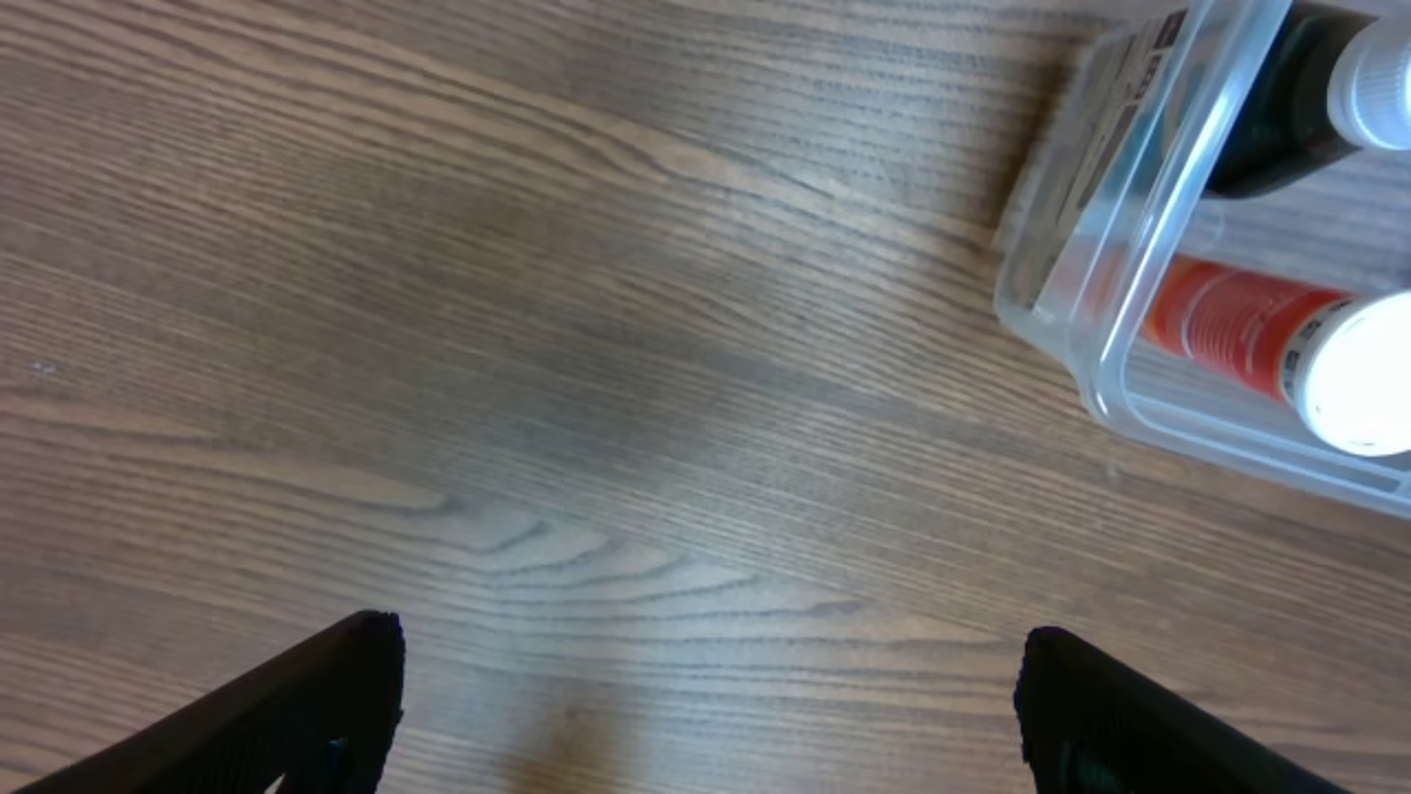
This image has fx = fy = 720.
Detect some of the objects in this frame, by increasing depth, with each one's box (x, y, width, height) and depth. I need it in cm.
orange bottle: [1142, 256, 269, 201]; 14.1 cm
dark brown bottle: [1208, 2, 203, 196]; 16.4 cm
clear plastic container: [997, 0, 414, 516]; 20.2 cm

